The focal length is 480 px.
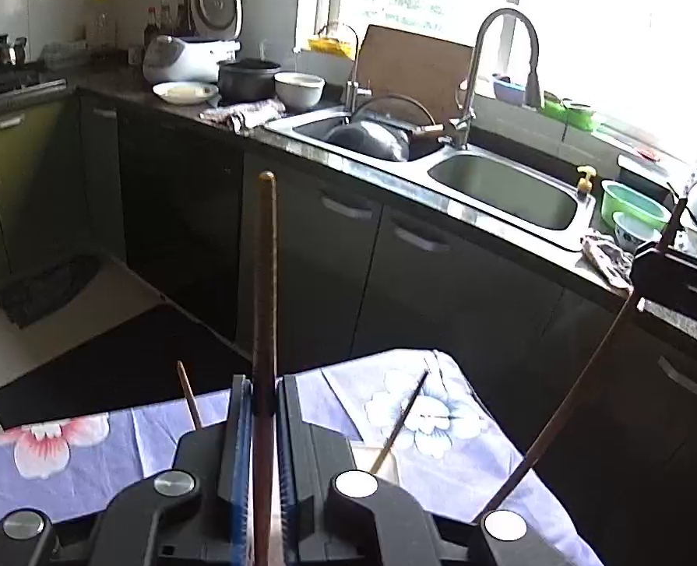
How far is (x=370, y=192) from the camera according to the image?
985mm

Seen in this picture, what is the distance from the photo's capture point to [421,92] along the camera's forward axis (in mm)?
1344

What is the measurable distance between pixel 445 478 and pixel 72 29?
2.35 meters

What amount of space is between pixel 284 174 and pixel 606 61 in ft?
3.33

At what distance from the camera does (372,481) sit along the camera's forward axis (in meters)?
0.08

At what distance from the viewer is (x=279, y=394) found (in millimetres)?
114

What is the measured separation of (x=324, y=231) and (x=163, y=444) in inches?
27.98

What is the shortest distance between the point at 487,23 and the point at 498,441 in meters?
0.99

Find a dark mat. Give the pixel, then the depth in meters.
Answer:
(110, 364), 1.432 meters

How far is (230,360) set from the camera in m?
1.55

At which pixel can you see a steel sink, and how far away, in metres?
(507,189), 1.227 metres

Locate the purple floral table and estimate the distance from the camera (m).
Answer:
(79, 465), 0.426 m

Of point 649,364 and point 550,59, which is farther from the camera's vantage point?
point 550,59

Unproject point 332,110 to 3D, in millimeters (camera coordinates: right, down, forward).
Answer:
(-36, -526, 1402)

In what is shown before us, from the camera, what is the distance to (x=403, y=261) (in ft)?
3.33

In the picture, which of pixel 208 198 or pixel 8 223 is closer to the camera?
pixel 208 198

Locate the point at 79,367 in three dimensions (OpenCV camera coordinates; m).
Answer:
(-0.881, 0.287, 1.392)

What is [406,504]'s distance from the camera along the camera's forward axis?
79 mm

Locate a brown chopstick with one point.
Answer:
[265,279]

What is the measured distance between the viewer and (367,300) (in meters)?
1.12

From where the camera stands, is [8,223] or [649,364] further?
[8,223]
